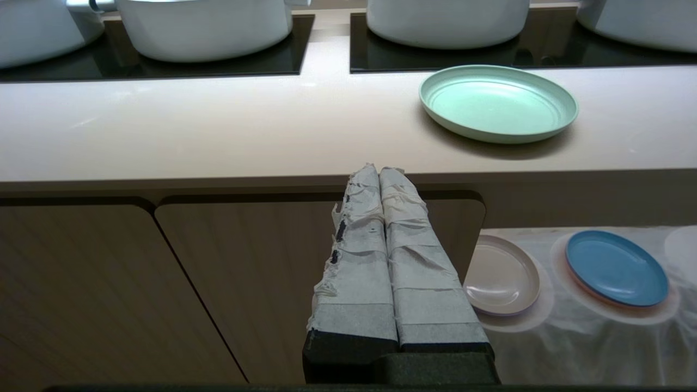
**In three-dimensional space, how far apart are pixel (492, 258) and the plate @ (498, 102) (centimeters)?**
Around 41.0cm

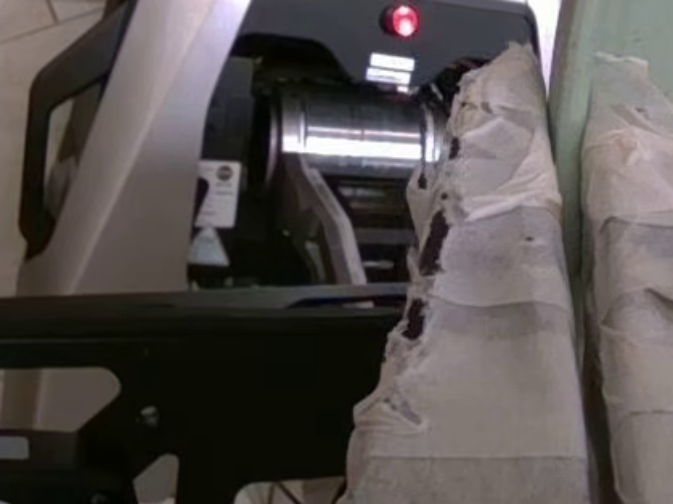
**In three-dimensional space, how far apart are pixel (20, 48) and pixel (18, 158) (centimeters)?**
Around 11.3cm

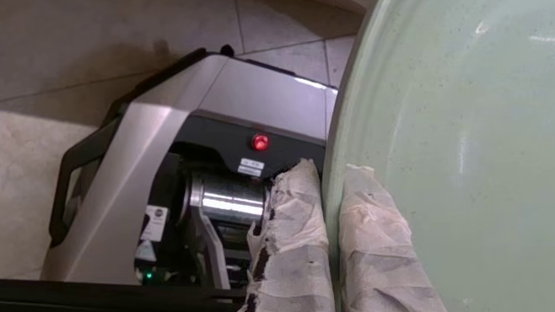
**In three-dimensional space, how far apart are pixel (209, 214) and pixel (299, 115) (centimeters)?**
Around 22.3cm

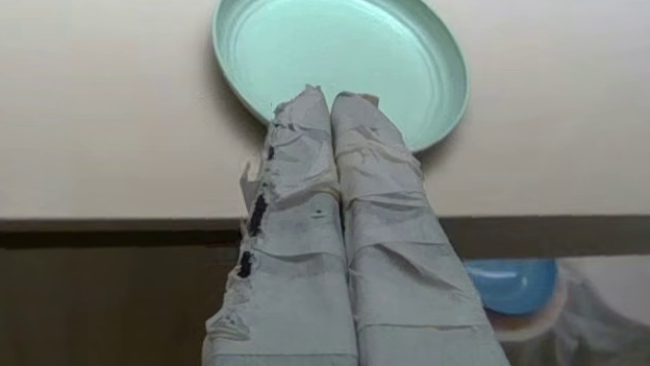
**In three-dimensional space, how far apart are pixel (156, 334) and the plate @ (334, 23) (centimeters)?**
Around 29.0cm

